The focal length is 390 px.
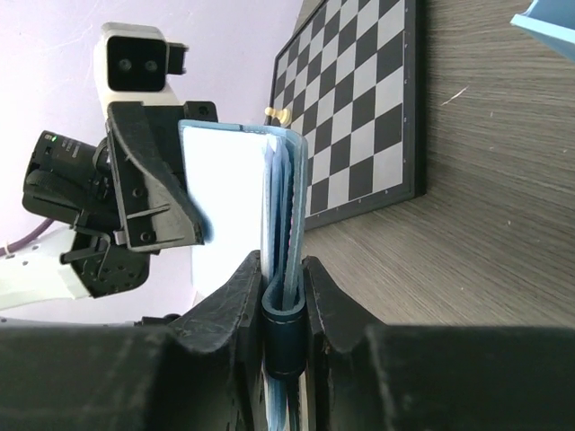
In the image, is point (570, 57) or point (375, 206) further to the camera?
point (375, 206)

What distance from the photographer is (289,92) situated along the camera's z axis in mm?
548

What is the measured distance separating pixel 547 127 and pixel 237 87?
57.8 centimetres

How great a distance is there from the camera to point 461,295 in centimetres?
25.6

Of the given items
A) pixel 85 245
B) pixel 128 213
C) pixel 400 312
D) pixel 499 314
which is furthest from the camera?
pixel 85 245

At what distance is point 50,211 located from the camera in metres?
0.34

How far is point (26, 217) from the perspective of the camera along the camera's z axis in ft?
2.20

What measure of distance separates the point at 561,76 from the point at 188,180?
0.737ft

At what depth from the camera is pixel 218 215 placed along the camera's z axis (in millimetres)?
193

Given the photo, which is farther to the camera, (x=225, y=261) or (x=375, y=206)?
(x=375, y=206)

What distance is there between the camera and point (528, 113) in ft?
0.78

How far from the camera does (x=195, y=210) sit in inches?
8.44

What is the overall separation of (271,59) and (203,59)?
0.12 metres

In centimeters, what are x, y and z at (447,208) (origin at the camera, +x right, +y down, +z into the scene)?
(11.7, -0.5, 28.1)

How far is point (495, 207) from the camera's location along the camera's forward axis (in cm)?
24.6

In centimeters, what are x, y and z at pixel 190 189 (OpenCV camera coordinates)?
(-5.4, -1.5, 21.4)

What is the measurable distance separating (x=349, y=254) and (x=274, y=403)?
28.0 centimetres

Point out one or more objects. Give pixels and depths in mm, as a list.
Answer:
- blue layers (282, 215): 110 mm
- chessboard (358, 108): 379 mm
